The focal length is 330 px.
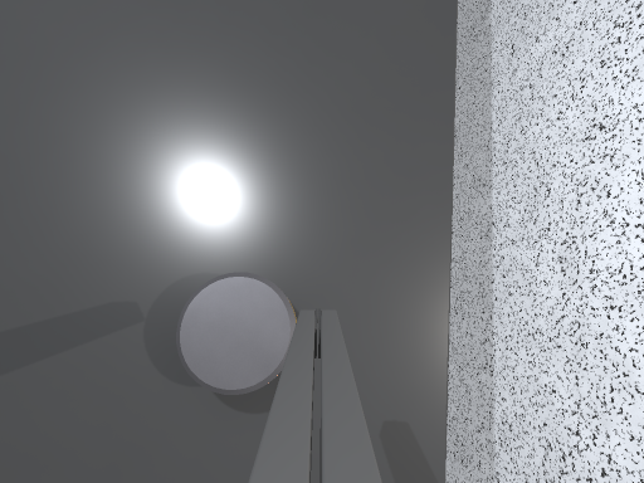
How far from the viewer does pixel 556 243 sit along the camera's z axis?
2.074 feet

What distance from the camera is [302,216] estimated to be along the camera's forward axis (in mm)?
289

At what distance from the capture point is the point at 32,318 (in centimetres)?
25.8

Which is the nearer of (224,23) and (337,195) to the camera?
(337,195)

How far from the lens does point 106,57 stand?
32.0 cm

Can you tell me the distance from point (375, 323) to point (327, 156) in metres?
0.157

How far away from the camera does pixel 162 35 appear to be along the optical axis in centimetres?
32.9

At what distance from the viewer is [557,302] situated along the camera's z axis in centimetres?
60.9

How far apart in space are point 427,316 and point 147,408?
0.756ft

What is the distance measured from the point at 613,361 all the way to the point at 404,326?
0.439 metres

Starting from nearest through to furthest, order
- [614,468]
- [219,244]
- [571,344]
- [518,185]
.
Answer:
[219,244], [614,468], [571,344], [518,185]

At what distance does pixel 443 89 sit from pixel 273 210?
212 mm

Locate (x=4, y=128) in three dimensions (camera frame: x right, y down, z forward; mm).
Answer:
(-290, -103, 296)

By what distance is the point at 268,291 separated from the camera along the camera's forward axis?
0.237m

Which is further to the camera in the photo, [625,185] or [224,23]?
[625,185]

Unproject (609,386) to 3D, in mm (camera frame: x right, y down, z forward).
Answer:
(430, 217, 486)

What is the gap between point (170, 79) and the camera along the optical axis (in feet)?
1.039
